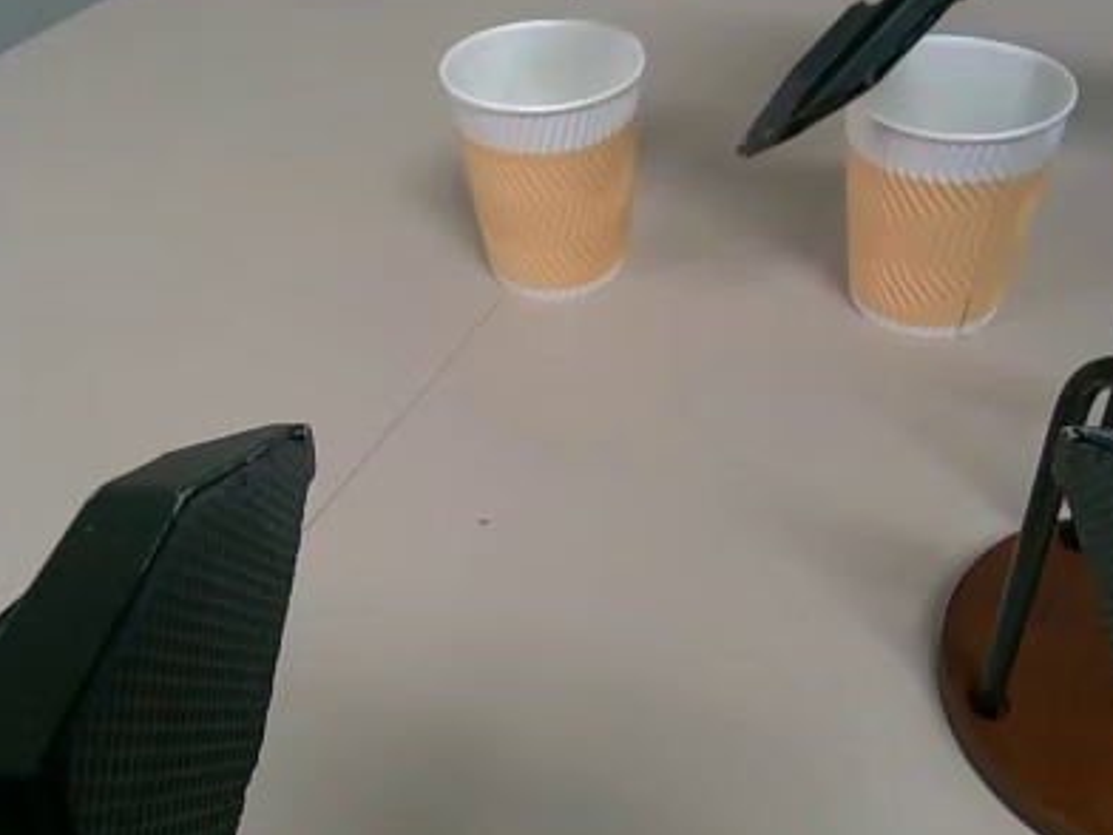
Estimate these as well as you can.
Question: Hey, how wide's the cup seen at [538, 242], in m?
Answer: 0.060

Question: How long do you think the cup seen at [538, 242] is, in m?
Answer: 0.098

